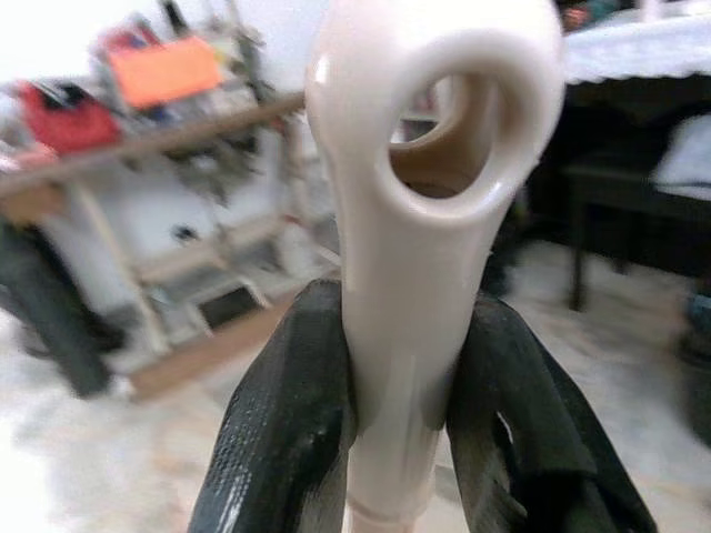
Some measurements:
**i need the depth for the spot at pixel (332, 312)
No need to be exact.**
Roughly 8 centimetres

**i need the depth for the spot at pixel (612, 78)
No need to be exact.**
Roughly 102 centimetres

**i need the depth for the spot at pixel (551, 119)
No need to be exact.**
Roughly 6 centimetres

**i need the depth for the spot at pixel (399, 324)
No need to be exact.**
Roughly 7 centimetres

